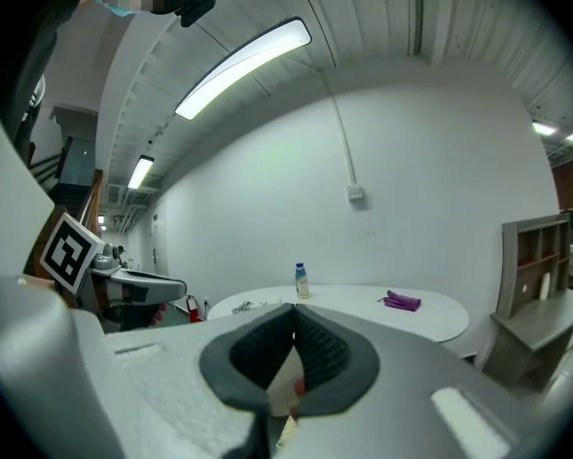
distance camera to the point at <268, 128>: 4 feet.
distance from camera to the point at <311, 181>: 3 feet.
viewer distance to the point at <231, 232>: 4 feet.
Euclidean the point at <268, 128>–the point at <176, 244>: 7 feet.
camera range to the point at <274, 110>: 4 feet.
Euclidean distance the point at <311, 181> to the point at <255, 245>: 2 feet.
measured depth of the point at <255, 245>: 4 feet.
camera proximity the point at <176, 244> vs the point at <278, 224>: The point at <278, 224>.
